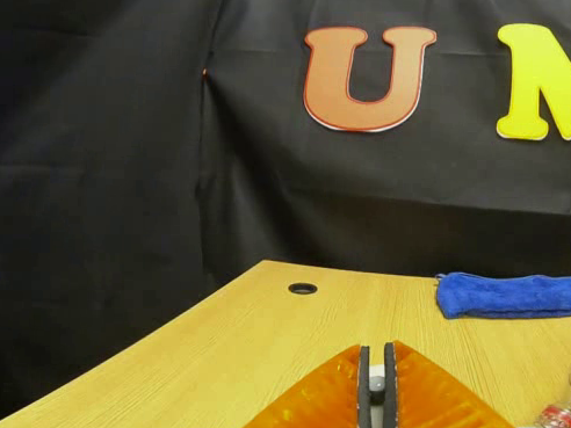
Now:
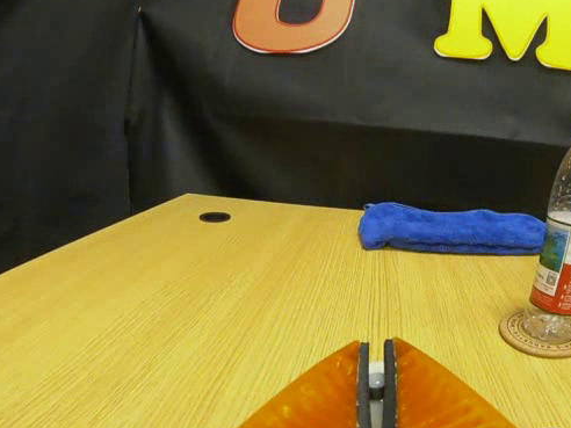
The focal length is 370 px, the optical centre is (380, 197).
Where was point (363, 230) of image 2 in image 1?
[442, 300]
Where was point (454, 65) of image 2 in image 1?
[514, 145]
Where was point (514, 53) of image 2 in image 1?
[568, 133]
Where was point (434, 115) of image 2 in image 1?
[498, 193]
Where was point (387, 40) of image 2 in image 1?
[453, 120]
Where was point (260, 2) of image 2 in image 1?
[329, 76]
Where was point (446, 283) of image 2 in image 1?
[521, 350]
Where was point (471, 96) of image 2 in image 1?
[530, 175]
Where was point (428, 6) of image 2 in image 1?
[490, 86]
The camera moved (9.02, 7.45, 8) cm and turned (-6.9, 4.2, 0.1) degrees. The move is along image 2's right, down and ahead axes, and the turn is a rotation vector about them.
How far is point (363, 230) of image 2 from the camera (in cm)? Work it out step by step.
In image 1: (442, 300)
Lens distortion: too large to triangulate
Depth by eye: about 56.2 cm
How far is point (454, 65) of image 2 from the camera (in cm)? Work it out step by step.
In image 1: (514, 145)
Lens distortion: too large to triangulate
Depth by eye: about 66.6 cm
